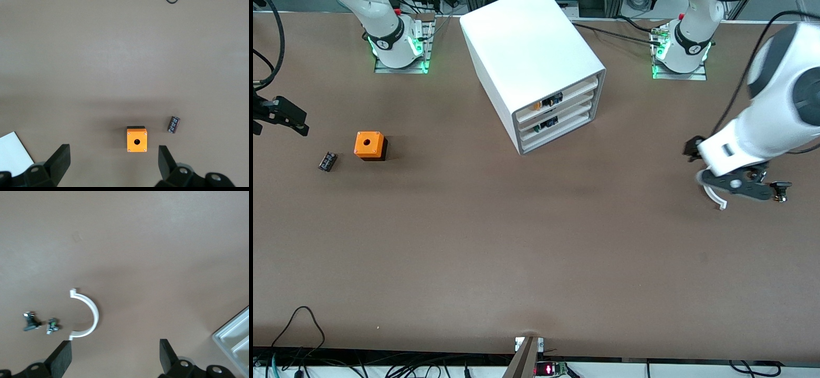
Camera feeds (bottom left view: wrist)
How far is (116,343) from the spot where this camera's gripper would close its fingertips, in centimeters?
42.7

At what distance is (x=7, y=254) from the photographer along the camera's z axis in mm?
482

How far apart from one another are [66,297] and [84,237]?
0.694 ft

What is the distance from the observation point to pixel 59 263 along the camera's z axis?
0.483m

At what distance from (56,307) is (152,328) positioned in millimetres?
350

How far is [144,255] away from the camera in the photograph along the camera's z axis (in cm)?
46.2

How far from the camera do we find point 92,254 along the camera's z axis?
1.539ft

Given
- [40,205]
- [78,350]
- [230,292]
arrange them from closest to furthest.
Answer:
1. [40,205]
2. [230,292]
3. [78,350]

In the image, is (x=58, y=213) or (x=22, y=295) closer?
(x=58, y=213)

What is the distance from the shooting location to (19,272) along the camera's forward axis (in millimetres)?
499

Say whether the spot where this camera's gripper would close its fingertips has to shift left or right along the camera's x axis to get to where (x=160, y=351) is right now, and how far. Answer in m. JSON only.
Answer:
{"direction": "right", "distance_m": 0.045}

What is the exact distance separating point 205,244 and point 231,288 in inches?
6.68

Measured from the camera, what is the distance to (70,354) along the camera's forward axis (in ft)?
0.499

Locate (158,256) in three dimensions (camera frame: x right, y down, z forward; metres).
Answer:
(0.102, -0.091, 0.461)

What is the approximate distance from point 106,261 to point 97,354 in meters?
0.360

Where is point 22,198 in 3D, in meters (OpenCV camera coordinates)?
(-0.299, -0.252, 0.432)

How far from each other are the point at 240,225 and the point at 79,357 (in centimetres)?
69.9

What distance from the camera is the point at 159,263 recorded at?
467 millimetres

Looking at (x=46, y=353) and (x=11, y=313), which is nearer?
(x=11, y=313)

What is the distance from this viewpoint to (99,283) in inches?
19.56

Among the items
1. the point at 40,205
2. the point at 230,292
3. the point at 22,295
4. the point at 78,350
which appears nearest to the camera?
the point at 40,205

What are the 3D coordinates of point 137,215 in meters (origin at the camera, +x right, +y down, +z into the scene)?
(0.035, -0.204, 0.429)

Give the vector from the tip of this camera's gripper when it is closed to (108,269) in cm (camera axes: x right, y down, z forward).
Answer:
(-4.4, -11.5, 31.7)

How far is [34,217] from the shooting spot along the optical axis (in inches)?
17.53

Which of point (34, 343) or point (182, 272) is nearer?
point (182, 272)

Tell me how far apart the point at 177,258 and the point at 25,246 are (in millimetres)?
477

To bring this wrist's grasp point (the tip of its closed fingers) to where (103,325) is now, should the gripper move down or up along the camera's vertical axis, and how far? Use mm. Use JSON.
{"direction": "down", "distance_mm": 80}
